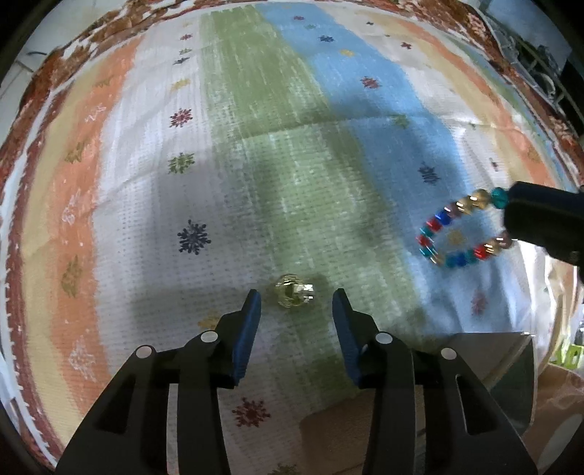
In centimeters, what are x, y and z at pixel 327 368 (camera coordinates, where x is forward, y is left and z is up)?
(12.1, -1.9, -7.8)

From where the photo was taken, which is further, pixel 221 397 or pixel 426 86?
pixel 426 86

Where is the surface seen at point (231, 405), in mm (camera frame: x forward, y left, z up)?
(106, 39, -100)

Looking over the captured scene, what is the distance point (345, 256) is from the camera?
0.140 meters

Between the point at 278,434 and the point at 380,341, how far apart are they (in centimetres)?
10.0

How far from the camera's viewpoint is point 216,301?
0.124m

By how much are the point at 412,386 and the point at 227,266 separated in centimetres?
11.5

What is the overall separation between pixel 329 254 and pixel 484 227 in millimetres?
155

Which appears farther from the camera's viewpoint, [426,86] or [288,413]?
[426,86]

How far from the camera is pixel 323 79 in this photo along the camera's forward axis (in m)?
0.179

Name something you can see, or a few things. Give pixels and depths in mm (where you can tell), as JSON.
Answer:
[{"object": "bead bracelet", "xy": [454, 228]}, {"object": "striped cloth", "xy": [255, 109], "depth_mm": 163}, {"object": "ring", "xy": [294, 295]}]

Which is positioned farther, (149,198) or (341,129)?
(341,129)

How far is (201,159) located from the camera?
14.7 cm

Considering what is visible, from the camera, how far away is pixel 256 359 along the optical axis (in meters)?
0.118

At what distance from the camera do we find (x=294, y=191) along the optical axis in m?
0.147

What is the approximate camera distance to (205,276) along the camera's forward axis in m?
0.128

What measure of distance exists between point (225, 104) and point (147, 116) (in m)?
0.082

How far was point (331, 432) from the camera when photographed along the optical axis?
0.107 m
